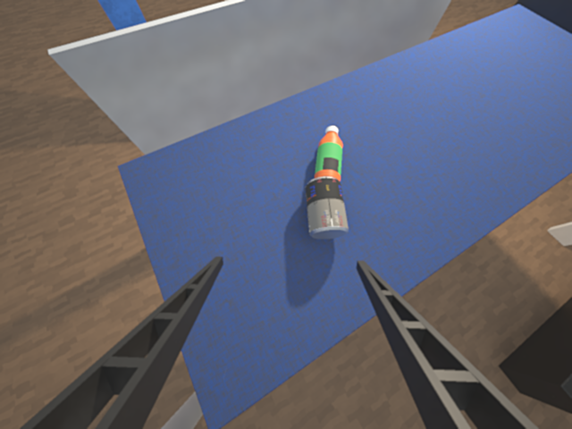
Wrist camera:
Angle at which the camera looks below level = 68°
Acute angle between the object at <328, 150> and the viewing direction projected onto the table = 6°
